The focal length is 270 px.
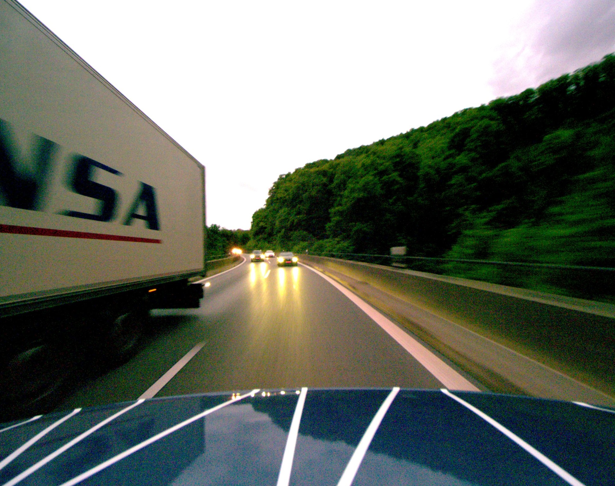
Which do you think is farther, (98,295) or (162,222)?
(162,222)

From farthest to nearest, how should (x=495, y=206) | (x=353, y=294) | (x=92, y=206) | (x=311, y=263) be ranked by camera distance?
(x=495, y=206), (x=311, y=263), (x=353, y=294), (x=92, y=206)

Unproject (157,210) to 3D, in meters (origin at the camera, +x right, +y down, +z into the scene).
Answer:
(-2.68, -0.57, 4.84)

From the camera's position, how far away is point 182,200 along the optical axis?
229 inches

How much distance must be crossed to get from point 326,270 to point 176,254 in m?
13.3

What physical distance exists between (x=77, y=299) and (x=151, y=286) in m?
1.52

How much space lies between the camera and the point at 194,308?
22.9 feet

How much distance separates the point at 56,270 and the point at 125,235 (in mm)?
1204

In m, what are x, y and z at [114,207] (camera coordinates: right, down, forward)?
(-2.65, -0.48, 3.72)

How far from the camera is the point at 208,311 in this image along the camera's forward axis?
7.87 metres

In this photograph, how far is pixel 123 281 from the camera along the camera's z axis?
3.85 meters

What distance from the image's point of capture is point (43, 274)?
8.71 ft

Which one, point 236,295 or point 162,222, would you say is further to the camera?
point 236,295

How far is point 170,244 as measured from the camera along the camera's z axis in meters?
5.26

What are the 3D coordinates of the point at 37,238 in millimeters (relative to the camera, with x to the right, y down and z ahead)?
(-2607, -43, 2604)

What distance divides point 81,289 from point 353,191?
69733mm

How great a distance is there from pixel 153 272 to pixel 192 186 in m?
2.69

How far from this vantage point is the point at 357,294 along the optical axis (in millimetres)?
9034

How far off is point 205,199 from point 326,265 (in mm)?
14316

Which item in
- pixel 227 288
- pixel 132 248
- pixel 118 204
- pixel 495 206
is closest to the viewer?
pixel 118 204

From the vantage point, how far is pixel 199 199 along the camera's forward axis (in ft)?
22.3

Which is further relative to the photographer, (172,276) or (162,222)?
(172,276)

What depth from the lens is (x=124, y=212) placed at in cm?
394
